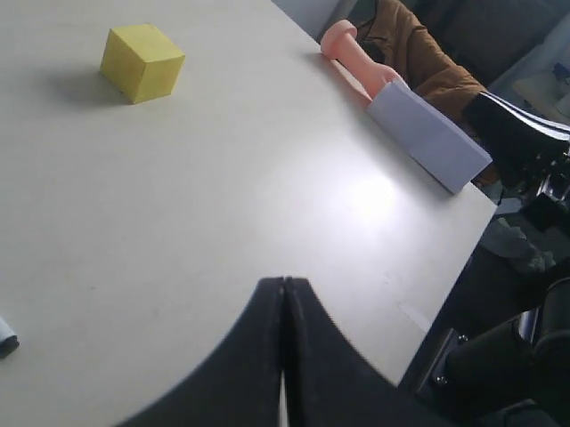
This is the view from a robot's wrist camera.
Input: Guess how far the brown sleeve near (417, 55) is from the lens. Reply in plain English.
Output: From the lens, the brown sleeve near (417, 55) is about 110.7 cm away.
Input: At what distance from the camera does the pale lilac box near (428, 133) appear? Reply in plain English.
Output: The depth of the pale lilac box near (428, 133) is 71.6 cm.
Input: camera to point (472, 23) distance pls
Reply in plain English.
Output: The distance between the lens and point (472, 23) is 189.6 cm.
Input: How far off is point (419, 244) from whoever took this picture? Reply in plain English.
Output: The estimated depth of point (419, 244) from the camera is 58.6 cm.
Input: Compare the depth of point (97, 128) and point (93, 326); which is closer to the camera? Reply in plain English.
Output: Of point (93, 326) and point (97, 128), the one nearer the lens is point (93, 326).
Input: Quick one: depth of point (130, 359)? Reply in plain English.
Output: Along the camera's viewing axis, point (130, 359) is 32.7 cm out.
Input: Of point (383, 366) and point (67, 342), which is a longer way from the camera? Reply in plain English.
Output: Seen from the camera, of point (383, 366) and point (67, 342) the further one is point (383, 366).
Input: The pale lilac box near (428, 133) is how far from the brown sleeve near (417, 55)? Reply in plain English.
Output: The estimated distance from the pale lilac box near (428, 133) to the brown sleeve near (417, 55) is 47.5 cm.
